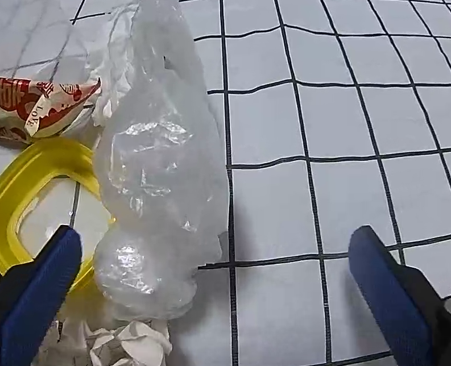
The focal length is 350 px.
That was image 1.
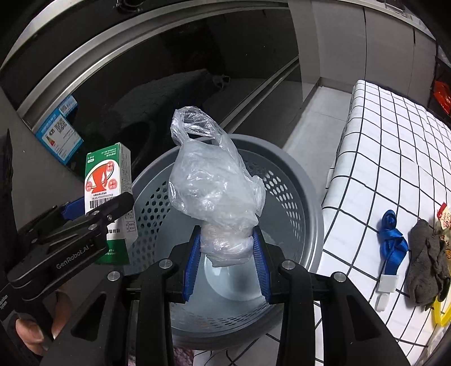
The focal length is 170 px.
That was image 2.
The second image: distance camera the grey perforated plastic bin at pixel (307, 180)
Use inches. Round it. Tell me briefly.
Depth: 6 in.

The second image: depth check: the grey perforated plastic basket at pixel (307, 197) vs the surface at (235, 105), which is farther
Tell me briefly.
I think the surface at (235, 105).

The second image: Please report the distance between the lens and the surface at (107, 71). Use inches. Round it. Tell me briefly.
I'd estimate 6 in.

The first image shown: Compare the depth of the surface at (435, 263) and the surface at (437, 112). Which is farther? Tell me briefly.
The farther one is the surface at (437, 112).

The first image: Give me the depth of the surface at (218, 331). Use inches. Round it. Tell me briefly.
The surface at (218, 331) sits about 5 in away.

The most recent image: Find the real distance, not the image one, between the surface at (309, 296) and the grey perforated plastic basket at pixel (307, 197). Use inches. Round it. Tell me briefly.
approx 4 in

